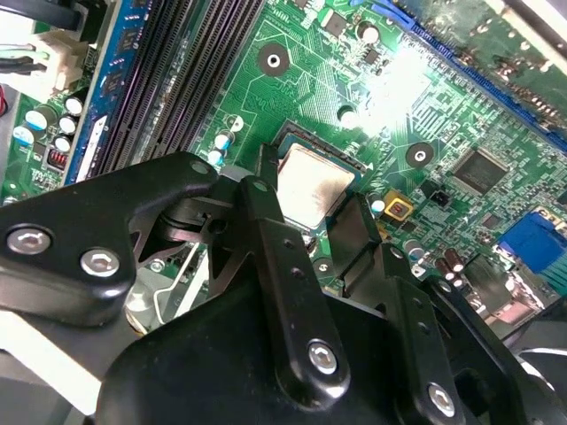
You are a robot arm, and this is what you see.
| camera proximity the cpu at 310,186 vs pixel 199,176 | Pixel 199,176. |
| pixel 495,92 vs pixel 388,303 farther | Pixel 495,92. |
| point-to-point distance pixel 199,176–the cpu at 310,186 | 2.3 inches. |
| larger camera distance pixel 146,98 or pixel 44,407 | Pixel 44,407. |
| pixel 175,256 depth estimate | 7.1 inches. |
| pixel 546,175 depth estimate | 6.3 inches. |
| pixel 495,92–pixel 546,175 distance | 2.3 inches. |
